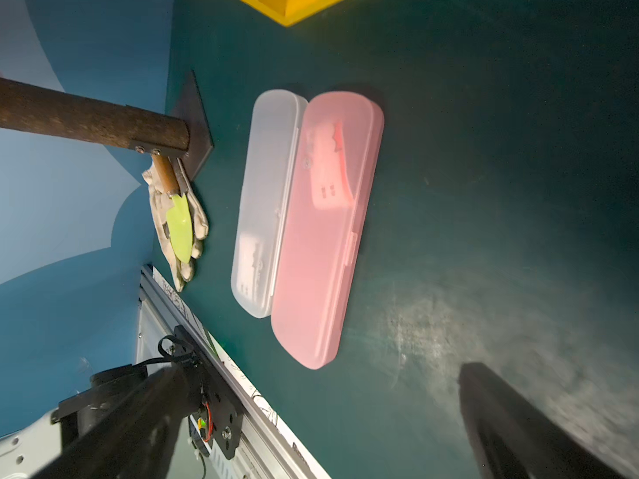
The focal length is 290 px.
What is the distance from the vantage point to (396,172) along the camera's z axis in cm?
21.6

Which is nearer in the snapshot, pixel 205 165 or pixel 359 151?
pixel 359 151

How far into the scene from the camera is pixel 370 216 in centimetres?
23.2

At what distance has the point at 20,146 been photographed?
44.7 centimetres

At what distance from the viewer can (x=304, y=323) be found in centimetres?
26.6

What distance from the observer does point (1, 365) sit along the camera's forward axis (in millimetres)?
545

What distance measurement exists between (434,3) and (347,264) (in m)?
0.18

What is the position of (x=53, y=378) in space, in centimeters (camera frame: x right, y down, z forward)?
(-54.6, 26.4, 60.9)

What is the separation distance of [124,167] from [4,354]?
1.250ft

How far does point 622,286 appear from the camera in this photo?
141mm

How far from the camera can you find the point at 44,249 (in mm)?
518

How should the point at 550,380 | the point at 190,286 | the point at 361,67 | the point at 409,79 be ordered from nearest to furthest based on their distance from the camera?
the point at 550,380 < the point at 409,79 < the point at 361,67 < the point at 190,286

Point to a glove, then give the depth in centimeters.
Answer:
[201, 220], 41.9 centimeters

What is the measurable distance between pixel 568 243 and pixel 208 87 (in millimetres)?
443

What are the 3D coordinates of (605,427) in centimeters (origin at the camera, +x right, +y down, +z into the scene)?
(13.7, 8.3, 14.8)

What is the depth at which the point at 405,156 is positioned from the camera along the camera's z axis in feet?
0.69

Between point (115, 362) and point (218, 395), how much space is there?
0.44 m

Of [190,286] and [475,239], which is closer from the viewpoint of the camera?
[475,239]
